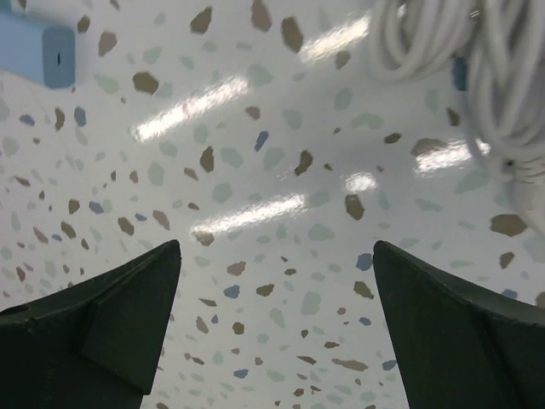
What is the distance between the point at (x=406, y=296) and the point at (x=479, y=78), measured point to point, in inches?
5.1
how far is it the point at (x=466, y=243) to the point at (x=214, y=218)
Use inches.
7.4
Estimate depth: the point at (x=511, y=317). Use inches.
2.6
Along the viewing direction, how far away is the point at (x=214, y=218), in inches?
10.8
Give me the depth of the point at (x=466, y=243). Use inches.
8.9
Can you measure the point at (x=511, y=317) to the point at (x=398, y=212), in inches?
6.6
